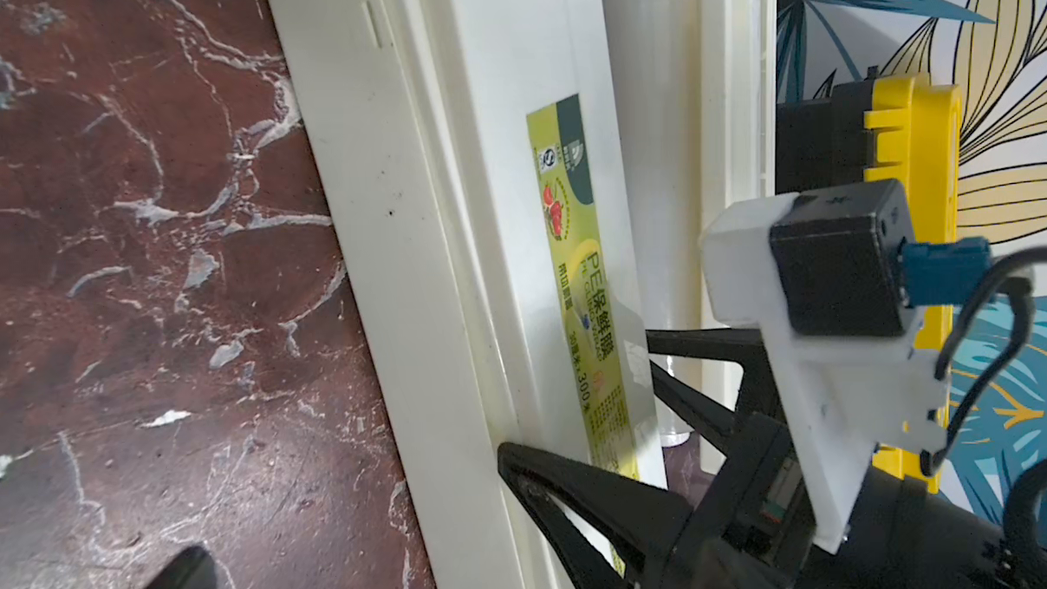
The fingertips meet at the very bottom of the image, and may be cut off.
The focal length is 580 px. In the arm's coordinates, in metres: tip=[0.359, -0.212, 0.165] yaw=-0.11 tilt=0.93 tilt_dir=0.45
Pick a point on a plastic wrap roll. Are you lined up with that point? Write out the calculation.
Plastic wrap roll: pixel (648, 126)
Spot straight below the gripper: (120, 396)
Offset right in the image ≈ 0.287 m
Offset up in the image ≈ 0.109 m
Image right, in the arm's axes = (cos(yaw), sin(yaw)) = (cos(-0.11), sin(-0.11)) = (0.994, -0.110)
Image up, in the arm's axes = (-sin(yaw), cos(yaw)) = (0.110, 0.994)
Move = offset right * image right + offset up * image up = 0.287 * (0.994, -0.110) + 0.109 * (0.110, 0.994) = (0.297, 0.077) m
New position = tip + move = (0.359, -0.212) + (0.297, 0.077) = (0.656, -0.135) m
Distance to move = sqrt(0.297^2 + 0.077^2) = 0.307 m
Lined up (within 0.02 m)? 0.307 >= 0.02, so no
